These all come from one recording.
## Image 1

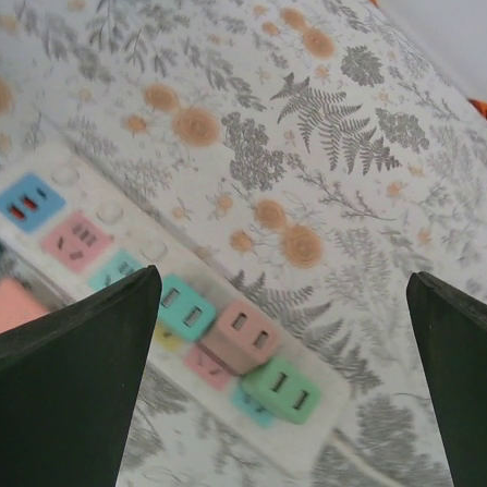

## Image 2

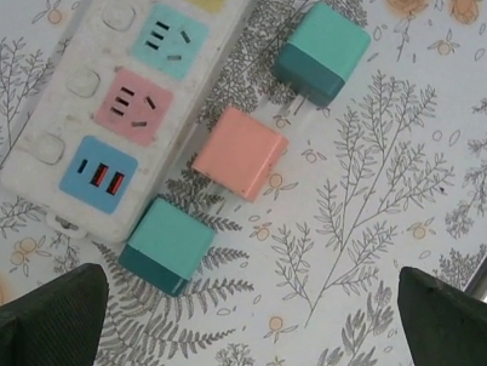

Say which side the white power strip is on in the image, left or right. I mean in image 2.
Left
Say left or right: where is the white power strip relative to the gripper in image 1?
Left
